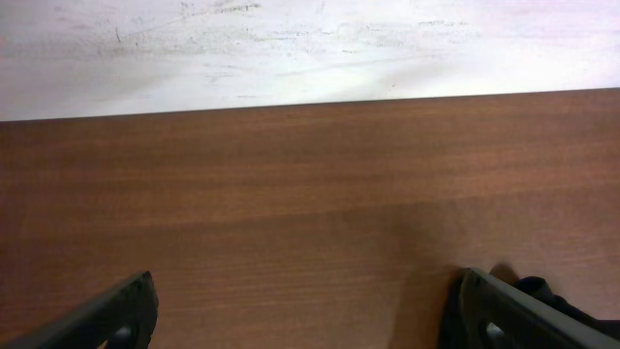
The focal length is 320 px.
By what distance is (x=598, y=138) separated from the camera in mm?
461

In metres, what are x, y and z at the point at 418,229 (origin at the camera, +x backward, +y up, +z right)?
(-0.398, -0.069, 0.137)

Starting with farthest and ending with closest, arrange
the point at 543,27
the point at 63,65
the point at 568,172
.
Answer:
1. the point at 568,172
2. the point at 543,27
3. the point at 63,65

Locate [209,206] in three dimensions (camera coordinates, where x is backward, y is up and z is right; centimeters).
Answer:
(-38.4, -3.8, -12.3)

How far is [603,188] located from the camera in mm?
437

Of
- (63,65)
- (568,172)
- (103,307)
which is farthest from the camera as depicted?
(568,172)

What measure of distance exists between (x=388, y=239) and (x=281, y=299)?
148 millimetres

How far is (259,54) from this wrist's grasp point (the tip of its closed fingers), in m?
0.290

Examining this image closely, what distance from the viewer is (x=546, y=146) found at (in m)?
0.449

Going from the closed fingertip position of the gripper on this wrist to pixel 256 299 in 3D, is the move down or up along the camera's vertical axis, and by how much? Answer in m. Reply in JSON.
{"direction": "down", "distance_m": 0.108}

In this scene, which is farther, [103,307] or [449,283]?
[449,283]

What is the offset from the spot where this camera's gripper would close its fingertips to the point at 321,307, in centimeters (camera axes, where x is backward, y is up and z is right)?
(-26.6, -11.9, 1.3)

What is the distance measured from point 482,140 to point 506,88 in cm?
8.9

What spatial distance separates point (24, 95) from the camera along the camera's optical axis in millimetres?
352

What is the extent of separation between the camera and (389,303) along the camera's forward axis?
369 mm

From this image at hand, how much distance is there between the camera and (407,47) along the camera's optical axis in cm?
34.4

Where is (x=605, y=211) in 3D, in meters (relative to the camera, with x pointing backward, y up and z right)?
(-0.427, -0.050, 0.405)

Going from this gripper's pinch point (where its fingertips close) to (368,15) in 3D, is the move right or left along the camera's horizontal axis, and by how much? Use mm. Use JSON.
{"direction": "right", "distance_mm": 55}

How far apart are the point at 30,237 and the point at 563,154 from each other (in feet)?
2.288

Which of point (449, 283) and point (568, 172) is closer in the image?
point (449, 283)

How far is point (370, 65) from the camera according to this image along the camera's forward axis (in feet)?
1.214

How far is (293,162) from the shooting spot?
0.410 metres

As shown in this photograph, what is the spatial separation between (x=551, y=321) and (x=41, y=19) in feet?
1.220

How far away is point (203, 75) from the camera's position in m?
0.353

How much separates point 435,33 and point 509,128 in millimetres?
217

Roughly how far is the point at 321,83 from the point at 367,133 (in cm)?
9.4

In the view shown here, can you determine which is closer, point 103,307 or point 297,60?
point 103,307
